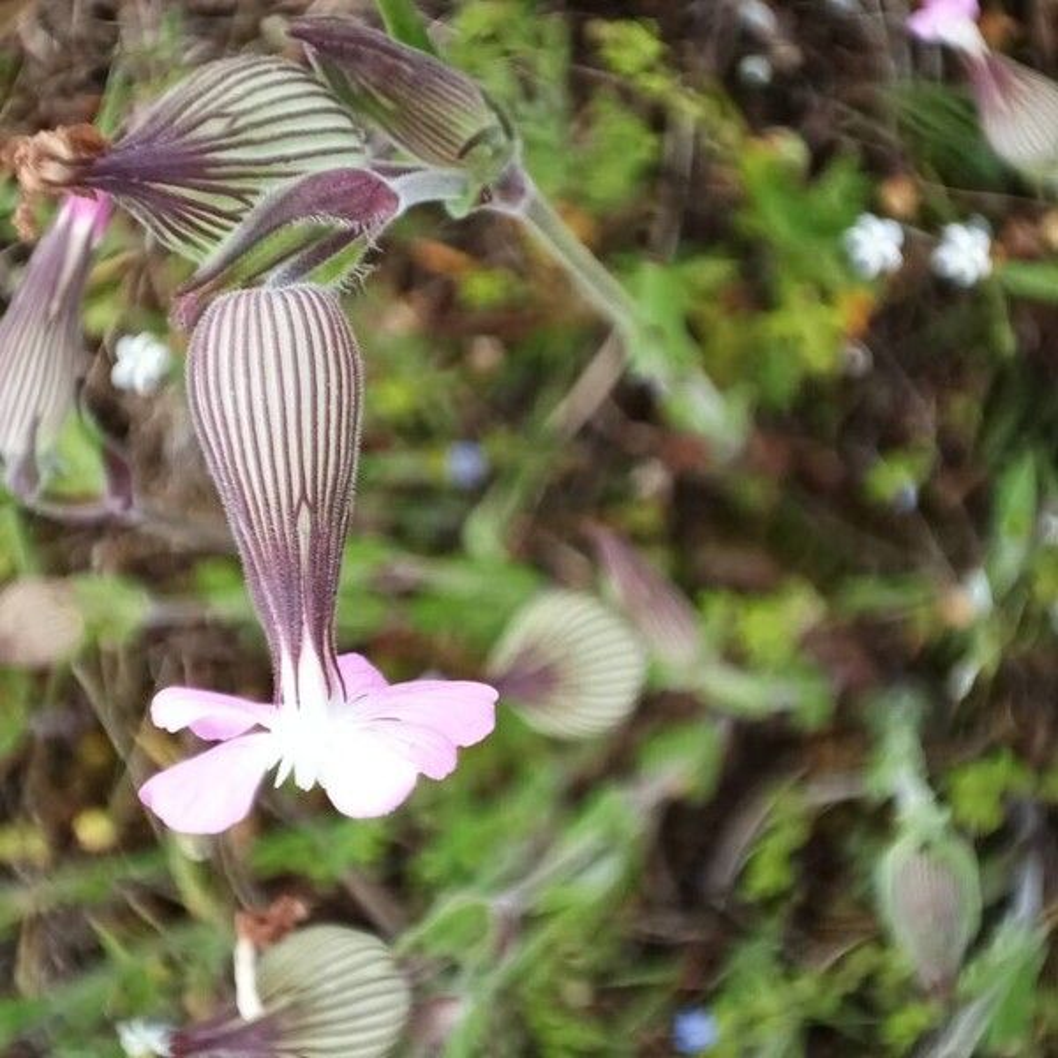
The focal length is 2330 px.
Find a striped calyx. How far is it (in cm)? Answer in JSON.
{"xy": [283, 455], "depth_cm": 10.6}
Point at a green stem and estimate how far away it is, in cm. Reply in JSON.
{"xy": [579, 263], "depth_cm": 13.3}
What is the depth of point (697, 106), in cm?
15.7
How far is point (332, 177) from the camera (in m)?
0.106
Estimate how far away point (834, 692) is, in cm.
15.7
